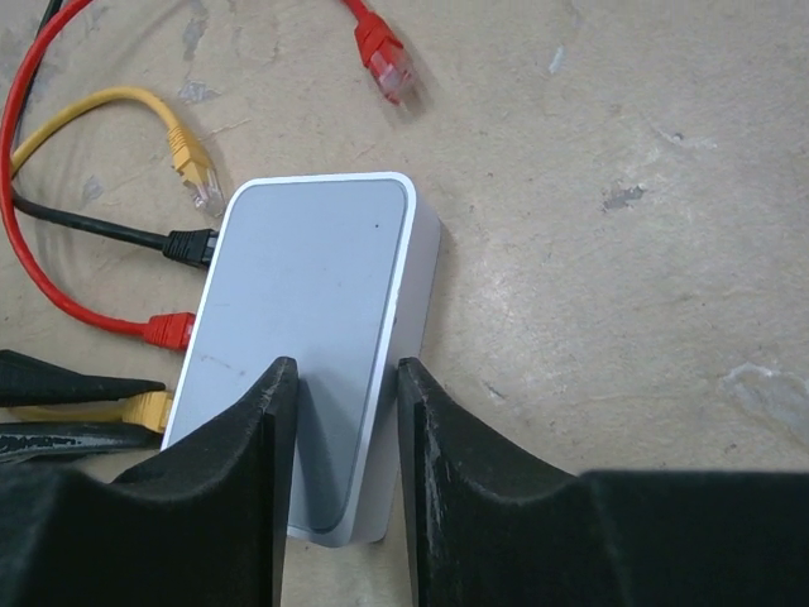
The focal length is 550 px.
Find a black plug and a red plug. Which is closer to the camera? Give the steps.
Black plug: pixel (190, 243), depth ~ 20.6 cm
Red plug: pixel (383, 56), depth ~ 18.6 cm
Depths: 18.6 < 20.6
Closer: red plug
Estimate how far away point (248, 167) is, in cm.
21.9
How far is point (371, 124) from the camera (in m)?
0.196
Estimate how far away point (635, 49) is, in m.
0.159
